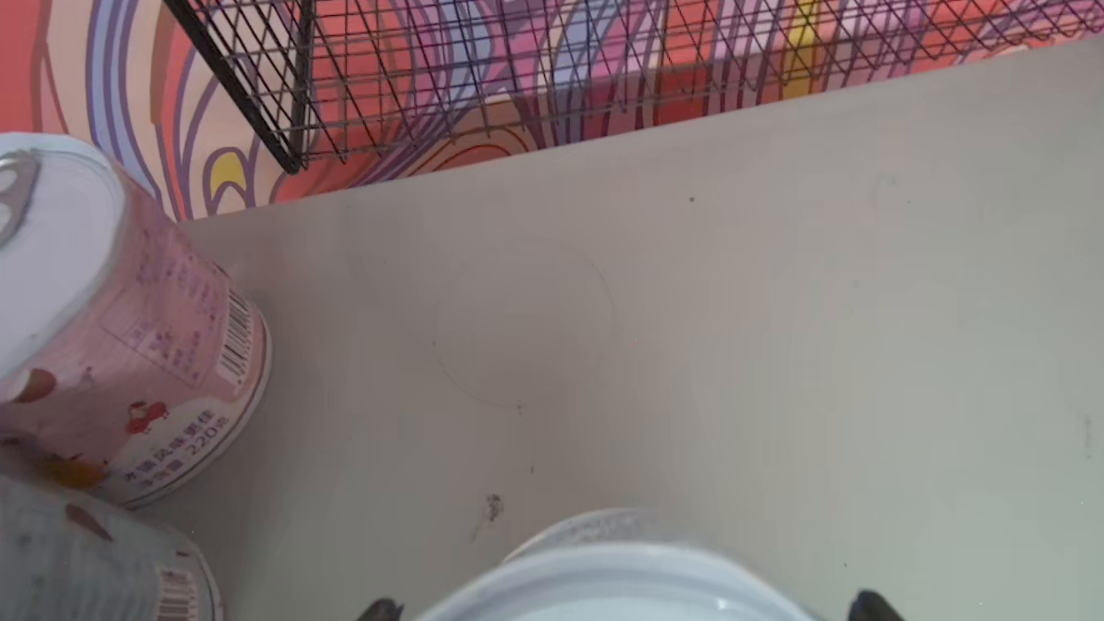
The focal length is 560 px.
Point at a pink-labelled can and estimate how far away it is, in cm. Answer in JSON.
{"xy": [24, 311], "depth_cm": 11.9}
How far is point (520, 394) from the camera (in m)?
0.173
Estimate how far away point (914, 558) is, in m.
0.147
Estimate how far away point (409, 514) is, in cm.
15.6
